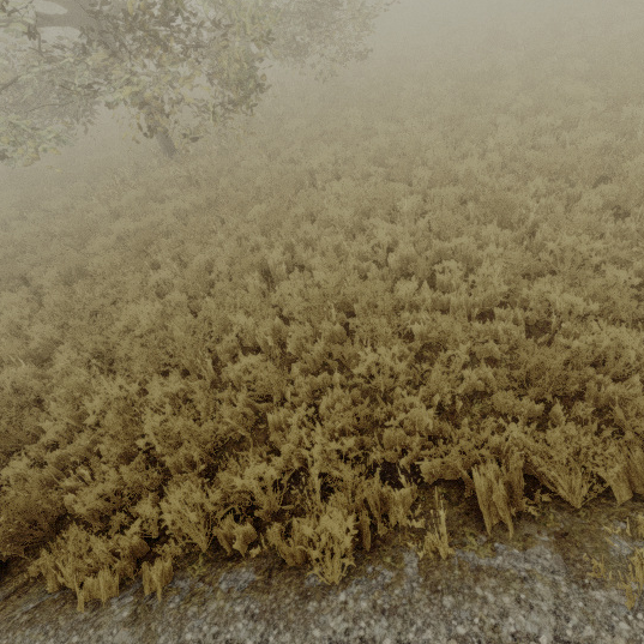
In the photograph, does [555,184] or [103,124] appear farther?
[103,124]

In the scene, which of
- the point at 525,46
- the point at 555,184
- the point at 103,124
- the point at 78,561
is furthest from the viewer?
the point at 103,124

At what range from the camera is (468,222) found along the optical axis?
20.5 feet

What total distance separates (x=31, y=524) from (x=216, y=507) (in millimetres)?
2229

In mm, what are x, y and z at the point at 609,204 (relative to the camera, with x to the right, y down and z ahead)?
(4609, -1885, 5815)

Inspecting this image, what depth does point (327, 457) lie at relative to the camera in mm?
3996

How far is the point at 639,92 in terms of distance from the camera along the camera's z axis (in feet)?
24.8

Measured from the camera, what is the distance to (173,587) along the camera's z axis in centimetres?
351

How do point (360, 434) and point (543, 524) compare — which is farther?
point (360, 434)

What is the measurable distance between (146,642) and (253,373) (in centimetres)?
262

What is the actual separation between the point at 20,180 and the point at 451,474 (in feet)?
59.1

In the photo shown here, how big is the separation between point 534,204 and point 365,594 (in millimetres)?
5844

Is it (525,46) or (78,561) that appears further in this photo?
(525,46)

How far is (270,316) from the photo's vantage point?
578cm

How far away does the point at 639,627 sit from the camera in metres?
2.34

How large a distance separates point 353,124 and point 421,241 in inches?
217

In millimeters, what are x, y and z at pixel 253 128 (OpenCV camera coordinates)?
(-2082, -6002, 11821)

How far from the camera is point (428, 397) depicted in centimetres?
427

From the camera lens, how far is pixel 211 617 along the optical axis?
3105 millimetres

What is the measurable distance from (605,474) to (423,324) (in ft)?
8.51

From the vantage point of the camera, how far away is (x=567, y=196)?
246 inches

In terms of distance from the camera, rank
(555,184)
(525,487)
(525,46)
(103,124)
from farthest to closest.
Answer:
(103,124) → (525,46) → (555,184) → (525,487)

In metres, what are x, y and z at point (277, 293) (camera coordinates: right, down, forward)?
(-0.66, -0.45, 5.90)
